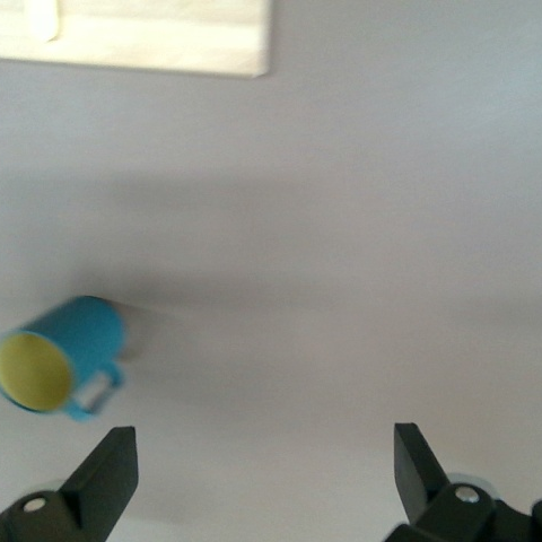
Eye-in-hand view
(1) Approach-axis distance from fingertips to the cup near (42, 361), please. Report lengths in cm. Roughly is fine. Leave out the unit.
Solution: 24
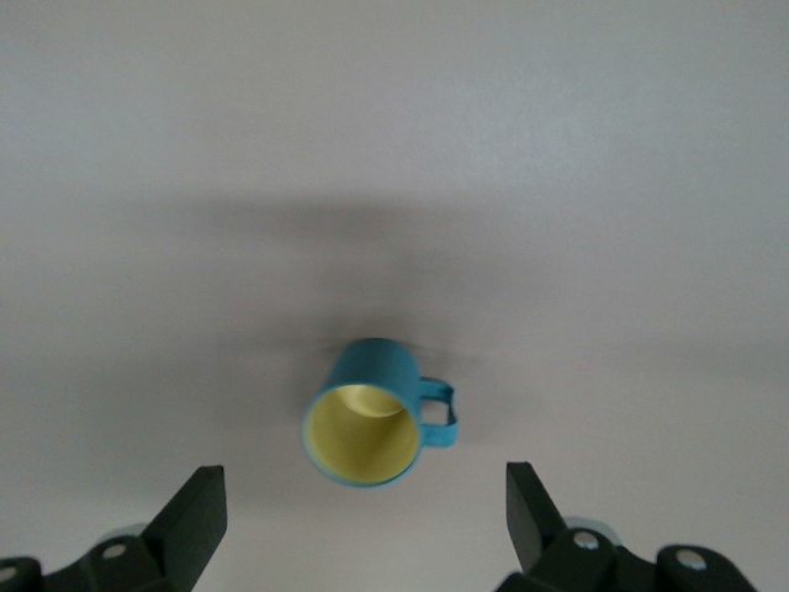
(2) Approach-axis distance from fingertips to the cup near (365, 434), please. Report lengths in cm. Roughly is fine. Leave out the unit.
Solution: 23
